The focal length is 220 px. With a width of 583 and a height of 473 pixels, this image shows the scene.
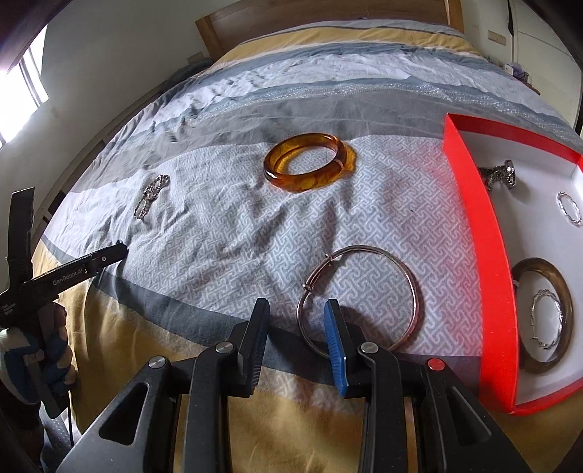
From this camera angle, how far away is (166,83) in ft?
4.03

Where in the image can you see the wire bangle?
[359,297]

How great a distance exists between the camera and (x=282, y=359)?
110 millimetres

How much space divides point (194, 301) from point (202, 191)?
0.380 ft

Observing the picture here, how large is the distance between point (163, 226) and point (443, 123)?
1.037 ft

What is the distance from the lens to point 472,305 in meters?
0.09

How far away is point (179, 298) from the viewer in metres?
0.14

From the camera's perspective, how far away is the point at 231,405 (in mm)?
100

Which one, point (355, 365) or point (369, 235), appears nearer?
point (355, 365)

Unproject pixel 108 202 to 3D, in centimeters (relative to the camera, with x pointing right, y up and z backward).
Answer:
(-33.3, 8.2, -28.9)

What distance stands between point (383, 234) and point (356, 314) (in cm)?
5.2

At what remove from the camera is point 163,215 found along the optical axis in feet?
0.68

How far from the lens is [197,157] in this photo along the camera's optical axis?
24.4 centimetres

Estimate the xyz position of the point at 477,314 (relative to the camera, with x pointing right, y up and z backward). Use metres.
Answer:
(0.100, -0.037, -0.091)

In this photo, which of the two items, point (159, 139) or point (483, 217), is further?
point (159, 139)

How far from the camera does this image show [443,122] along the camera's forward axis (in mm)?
182

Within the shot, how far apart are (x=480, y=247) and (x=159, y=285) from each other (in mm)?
227

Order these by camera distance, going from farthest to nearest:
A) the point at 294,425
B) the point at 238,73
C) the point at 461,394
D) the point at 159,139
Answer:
the point at 238,73 → the point at 159,139 → the point at 294,425 → the point at 461,394
